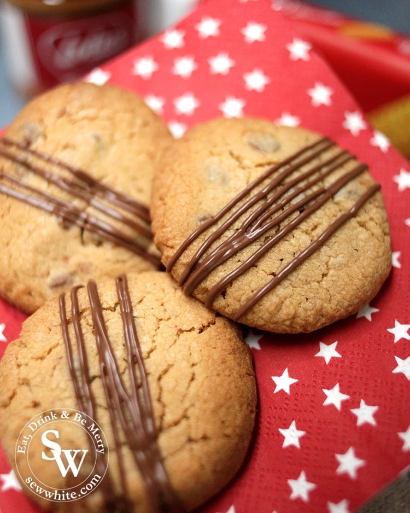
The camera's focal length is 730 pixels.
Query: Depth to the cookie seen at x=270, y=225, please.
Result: 22.1 cm
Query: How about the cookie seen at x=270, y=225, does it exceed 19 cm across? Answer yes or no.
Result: no
